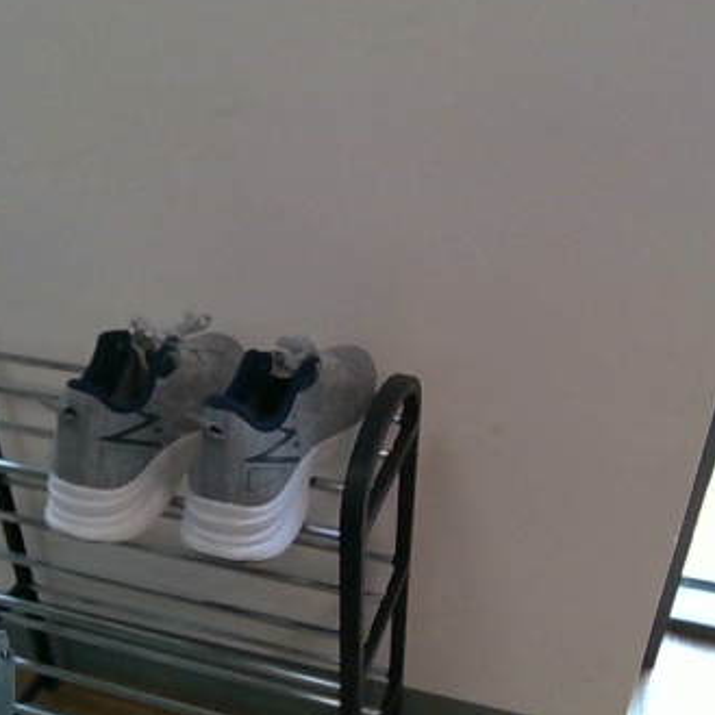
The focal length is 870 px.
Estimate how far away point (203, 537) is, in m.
0.590
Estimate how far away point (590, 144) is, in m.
0.565
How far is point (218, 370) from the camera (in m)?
0.637
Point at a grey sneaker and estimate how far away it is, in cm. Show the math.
Pixel: (294, 400)
Endpoints: (203, 552), (318, 352)
Size in the image = sqrt((318 - 203)**2 + (552 - 352)**2) = 231 px
True size ~ 15.9 cm
Depth = focal length * true size / size in the image = 870 * 15.9 / 231 = 59.9 cm
